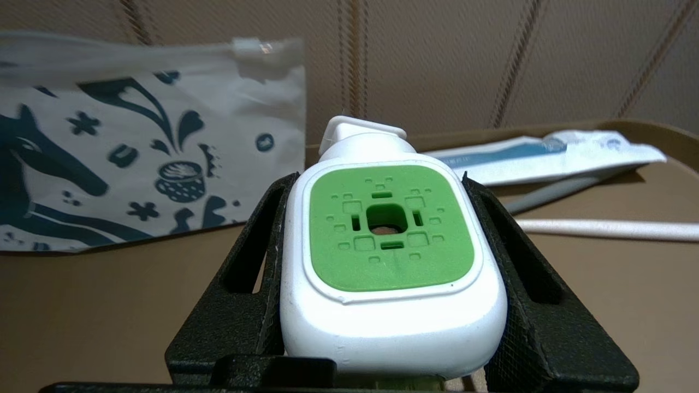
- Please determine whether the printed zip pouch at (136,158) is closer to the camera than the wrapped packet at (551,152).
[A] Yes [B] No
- [A]
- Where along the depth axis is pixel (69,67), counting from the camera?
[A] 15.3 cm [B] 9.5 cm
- [A]
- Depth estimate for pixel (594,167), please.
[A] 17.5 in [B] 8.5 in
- [B]
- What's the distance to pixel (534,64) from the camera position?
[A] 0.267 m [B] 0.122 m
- [A]
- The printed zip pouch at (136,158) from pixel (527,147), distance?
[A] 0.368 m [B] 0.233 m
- [B]
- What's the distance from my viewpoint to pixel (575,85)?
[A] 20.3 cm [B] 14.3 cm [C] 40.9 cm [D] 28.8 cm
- [D]
